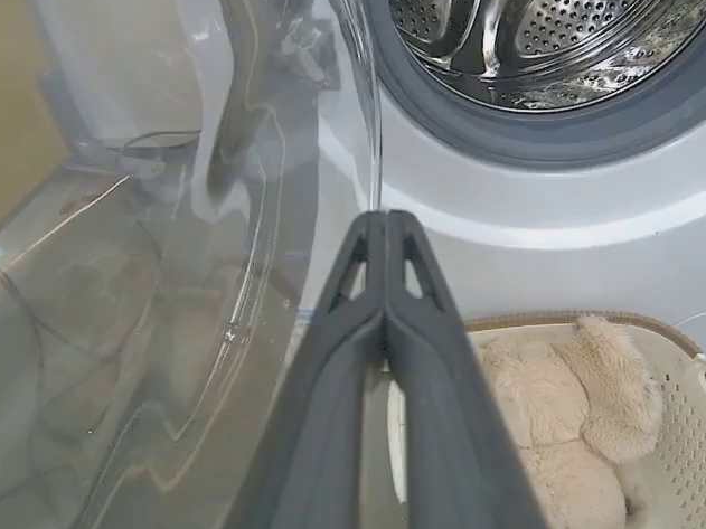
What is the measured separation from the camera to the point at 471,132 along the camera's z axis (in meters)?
0.47

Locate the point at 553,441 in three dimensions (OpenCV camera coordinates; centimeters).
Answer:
(17.7, 15.6, 49.4)

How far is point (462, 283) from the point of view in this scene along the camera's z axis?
0.56 m

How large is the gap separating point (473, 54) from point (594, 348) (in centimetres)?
48.4

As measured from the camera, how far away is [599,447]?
1.607 ft

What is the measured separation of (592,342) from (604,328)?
0.02 m

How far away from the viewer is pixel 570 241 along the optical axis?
513mm

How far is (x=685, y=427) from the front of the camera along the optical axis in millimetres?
517

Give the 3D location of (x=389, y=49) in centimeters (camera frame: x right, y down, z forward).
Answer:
(2.9, -16.9, 41.6)

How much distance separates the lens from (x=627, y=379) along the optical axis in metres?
0.47

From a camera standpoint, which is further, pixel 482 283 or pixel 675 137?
pixel 482 283

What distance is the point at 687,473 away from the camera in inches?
19.92

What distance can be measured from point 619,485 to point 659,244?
224mm

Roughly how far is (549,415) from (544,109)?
0.28m

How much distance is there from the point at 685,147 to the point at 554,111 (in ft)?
0.38

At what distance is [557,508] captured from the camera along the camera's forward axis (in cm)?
47.3

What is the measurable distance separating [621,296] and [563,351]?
0.320 ft

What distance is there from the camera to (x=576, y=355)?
1.651 ft

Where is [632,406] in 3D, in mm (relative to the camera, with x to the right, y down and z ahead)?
(241, 123, 471)
